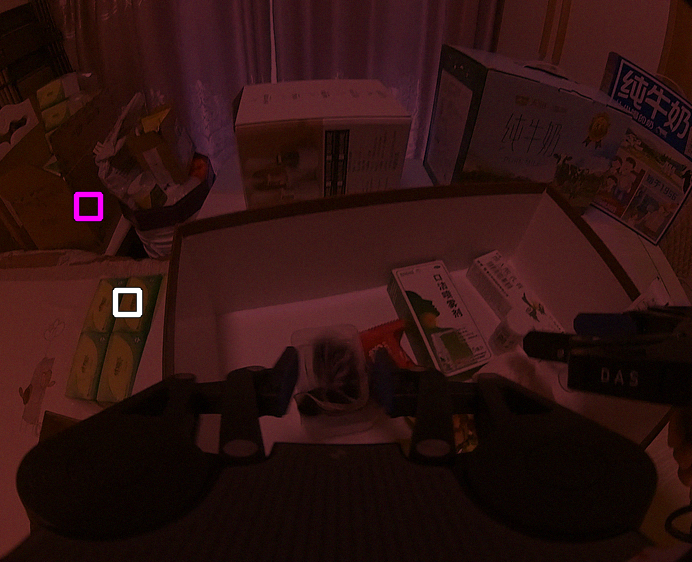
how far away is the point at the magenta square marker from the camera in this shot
I'd say 0.689 meters.
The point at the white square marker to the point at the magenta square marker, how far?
About 0.437 meters.
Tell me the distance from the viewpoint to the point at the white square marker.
0.511 meters.
